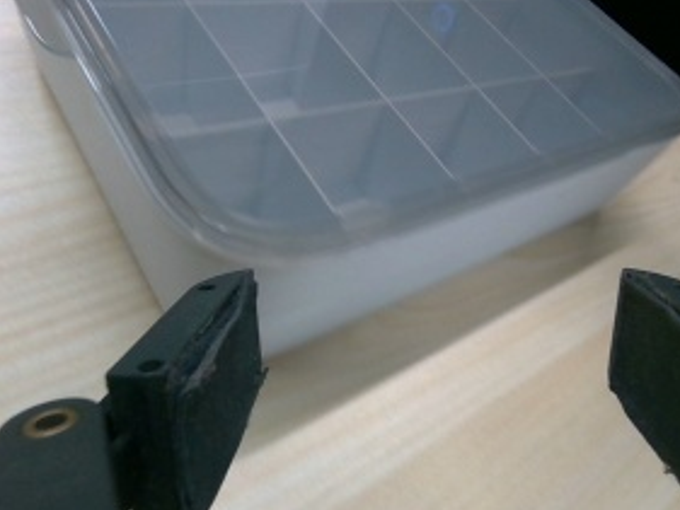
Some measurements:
What's the z-distance of the spot at 569,1 from the camera, in inches?
Answer:
13.3
Of the spot at 320,151 and the spot at 279,30, is the latter farther from the camera?
Answer:
Yes
How far is the spot at 526,342 to the spot at 64,240, in inches?
Answer:
8.4
Estimate how far from the lens the spot at 64,240 is. Give it in inches.
Answer:
8.8
Give me the direct distance from the spot at 320,151 to the spot at 279,30. Give it in inches.
Answer:
3.2
